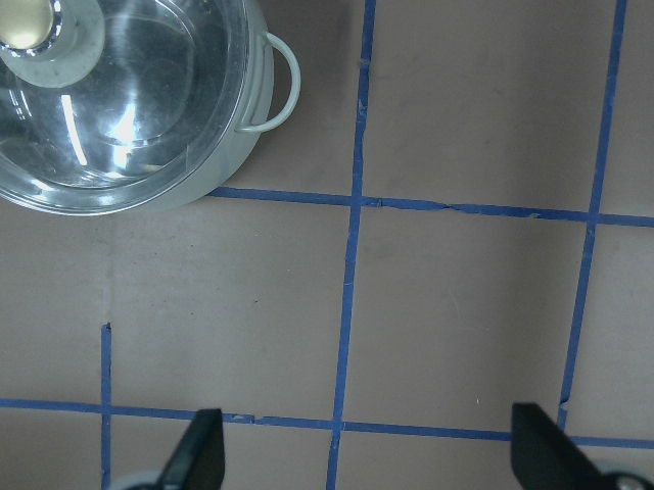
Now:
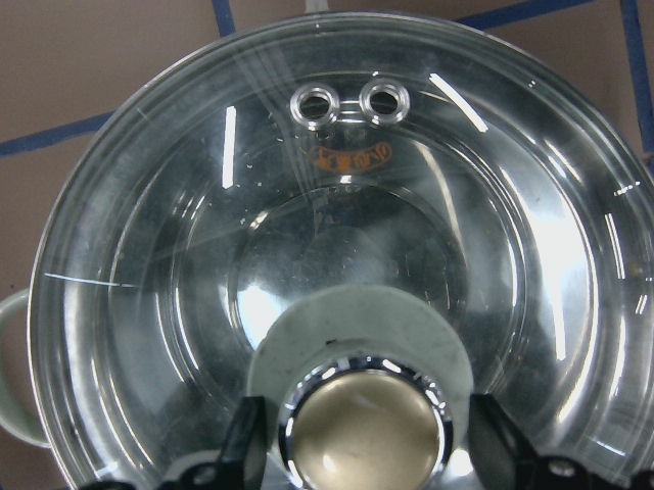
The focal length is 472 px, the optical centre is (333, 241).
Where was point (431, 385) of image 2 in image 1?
[56, 3]
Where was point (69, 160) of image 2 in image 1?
out of view
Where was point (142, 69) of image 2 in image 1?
out of view
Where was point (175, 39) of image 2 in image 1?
out of view
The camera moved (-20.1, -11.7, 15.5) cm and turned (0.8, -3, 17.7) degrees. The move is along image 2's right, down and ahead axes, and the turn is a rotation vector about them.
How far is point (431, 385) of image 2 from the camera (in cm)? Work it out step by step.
Match in image 1: (56, 3)
Lens distortion: small
Corrected for the turn = (56, 3) rotated by (-0.8, 3, -17.7) degrees = (34, 106)
Disparity in x = 34 - 431 = -397 px
Pixels from centre = 34 - 333 = -299 px
Depth = (focal length × move right - pixels from centre × move ahead) / disparity = (472 × (-20.1) - (-299) × 15.5) / (-397) = (-9487.2 - (-4634.5)) / (-397) = -4852.7 / (-397) = 12.2 cm
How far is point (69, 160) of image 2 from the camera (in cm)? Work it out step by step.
Match in image 1: out of view, so can't triangulate
Estimated depth ≈ 29.9 cm
